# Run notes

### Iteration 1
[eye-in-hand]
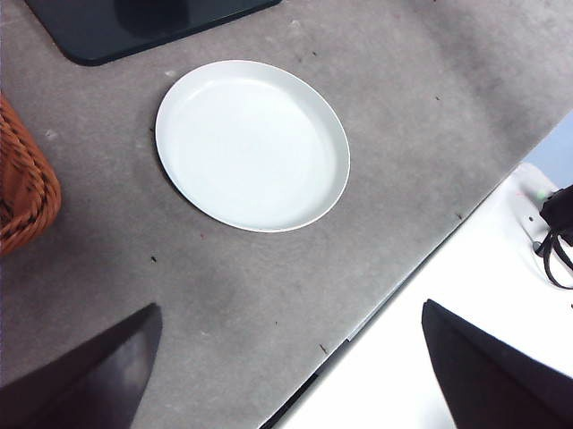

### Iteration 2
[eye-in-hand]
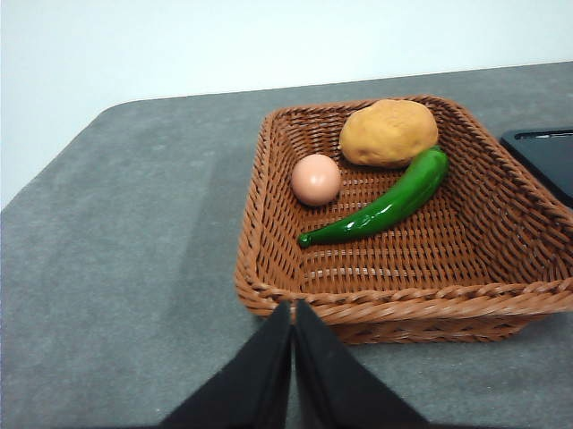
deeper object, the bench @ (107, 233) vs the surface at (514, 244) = The bench @ (107, 233)
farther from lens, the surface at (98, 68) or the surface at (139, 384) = The surface at (98, 68)
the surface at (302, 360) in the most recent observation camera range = 10.2 cm
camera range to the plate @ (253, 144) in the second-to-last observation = 39.3 cm
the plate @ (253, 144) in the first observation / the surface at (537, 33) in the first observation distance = 55.0 cm
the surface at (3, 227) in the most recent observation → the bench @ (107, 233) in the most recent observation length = 11.3 cm
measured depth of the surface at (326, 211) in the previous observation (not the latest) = 38.0 cm
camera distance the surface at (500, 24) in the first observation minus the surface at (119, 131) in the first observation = 26.8 cm
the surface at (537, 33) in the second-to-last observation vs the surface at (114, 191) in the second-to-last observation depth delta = 31.7 cm
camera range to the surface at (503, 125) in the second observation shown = 49.7 cm
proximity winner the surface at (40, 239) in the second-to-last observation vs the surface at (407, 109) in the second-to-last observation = The surface at (40, 239) in the second-to-last observation
